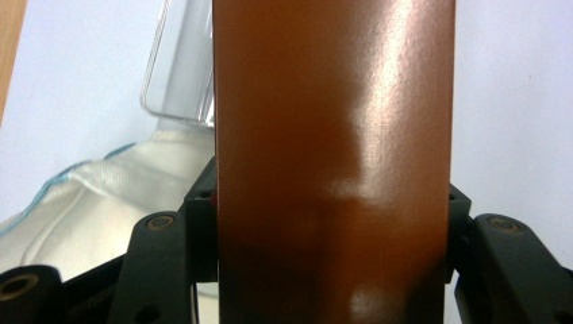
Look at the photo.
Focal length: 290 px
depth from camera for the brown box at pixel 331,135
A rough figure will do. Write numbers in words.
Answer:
Three inches.
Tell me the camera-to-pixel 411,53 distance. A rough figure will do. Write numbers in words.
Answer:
Three inches.
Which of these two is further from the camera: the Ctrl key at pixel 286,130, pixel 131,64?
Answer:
Not in this picture.
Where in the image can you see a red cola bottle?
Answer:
No red cola bottle in view.
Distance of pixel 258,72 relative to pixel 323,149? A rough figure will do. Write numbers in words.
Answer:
One inch.
